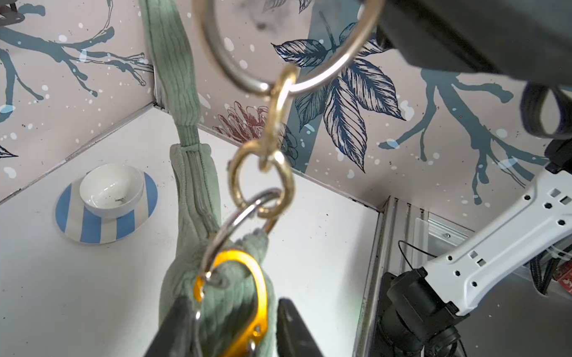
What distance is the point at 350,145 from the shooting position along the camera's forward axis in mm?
743

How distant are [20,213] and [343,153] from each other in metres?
0.744

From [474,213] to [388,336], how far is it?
0.373m

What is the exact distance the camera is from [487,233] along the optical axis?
41.1 cm

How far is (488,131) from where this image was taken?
2.031ft

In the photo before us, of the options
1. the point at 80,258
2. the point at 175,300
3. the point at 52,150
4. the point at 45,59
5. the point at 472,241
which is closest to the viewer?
the point at 175,300

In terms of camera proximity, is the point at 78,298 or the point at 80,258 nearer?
the point at 78,298

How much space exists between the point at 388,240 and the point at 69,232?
0.660 meters

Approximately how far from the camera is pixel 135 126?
2.454 feet

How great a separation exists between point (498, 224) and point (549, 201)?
52 mm

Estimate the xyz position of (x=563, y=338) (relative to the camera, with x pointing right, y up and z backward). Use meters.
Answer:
(0.476, -0.257, -0.618)

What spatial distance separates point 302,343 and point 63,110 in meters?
0.789

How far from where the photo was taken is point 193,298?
9.4 cm

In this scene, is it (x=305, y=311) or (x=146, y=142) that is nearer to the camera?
(x=305, y=311)

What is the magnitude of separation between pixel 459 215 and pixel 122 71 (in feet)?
3.087

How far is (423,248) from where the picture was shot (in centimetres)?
68.8

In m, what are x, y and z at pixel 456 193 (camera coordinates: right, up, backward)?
(0.373, -0.025, -0.717)

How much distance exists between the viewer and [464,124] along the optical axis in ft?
2.051

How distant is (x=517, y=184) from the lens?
25.90 inches

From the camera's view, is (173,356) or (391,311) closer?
(173,356)

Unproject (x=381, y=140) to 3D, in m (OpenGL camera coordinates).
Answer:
(0.216, 0.088, -0.706)

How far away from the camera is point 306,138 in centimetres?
77.8

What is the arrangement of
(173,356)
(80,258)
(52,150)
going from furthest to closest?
(52,150) → (80,258) → (173,356)
